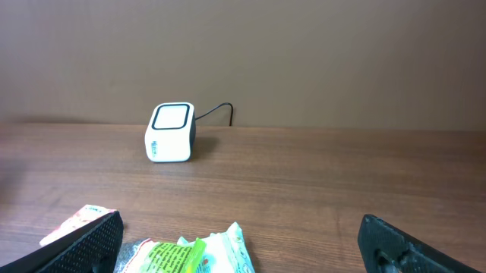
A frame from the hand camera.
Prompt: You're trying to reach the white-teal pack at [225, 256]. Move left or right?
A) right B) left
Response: B

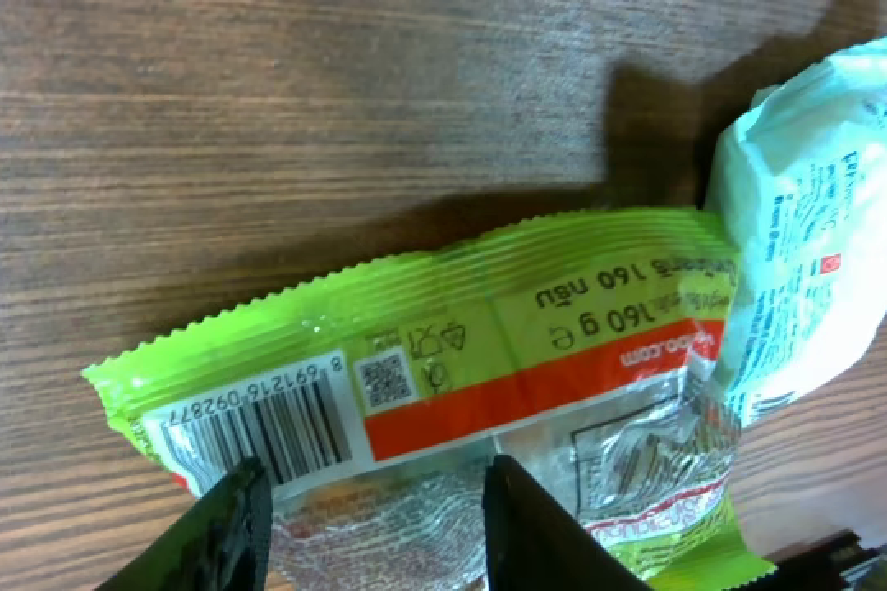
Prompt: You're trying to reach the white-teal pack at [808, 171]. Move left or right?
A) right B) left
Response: A

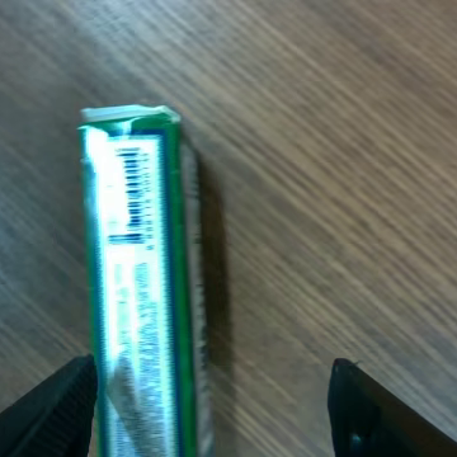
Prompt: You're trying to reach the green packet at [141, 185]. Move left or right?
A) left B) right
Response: A

